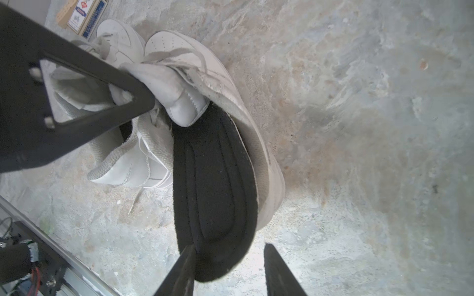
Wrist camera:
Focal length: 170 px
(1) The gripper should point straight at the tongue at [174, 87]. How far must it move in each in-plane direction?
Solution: Roughly 4.5 centimeters left and 7.5 centimeters up.
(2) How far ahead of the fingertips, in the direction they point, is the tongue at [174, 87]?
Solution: 7.9 centimeters more.
